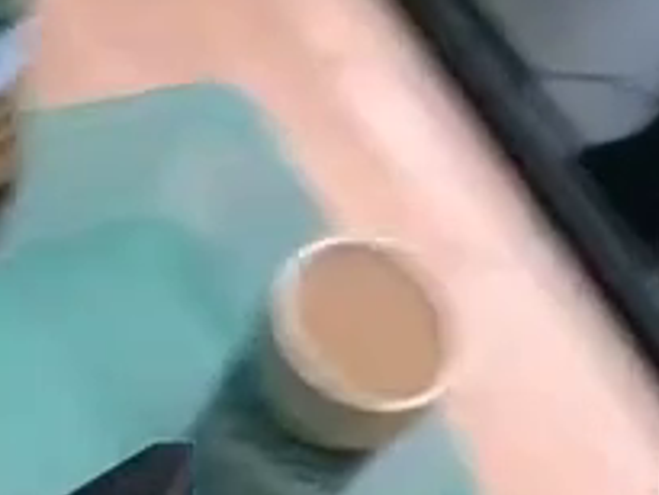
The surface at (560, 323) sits 484 mm from the camera.
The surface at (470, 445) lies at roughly 426 mm from the camera.
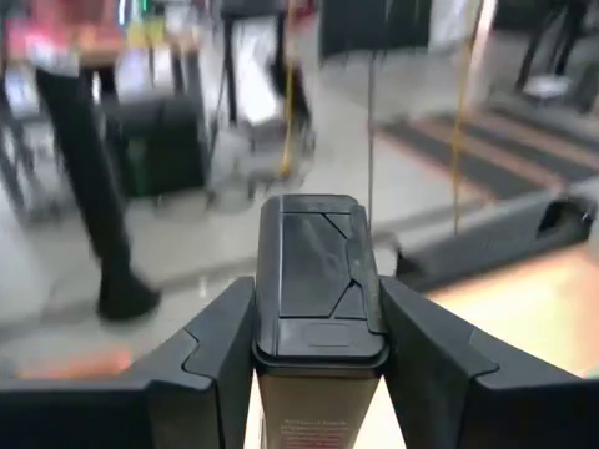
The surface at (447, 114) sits 3700 mm from the camera.
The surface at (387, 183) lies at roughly 2546 mm from the camera.
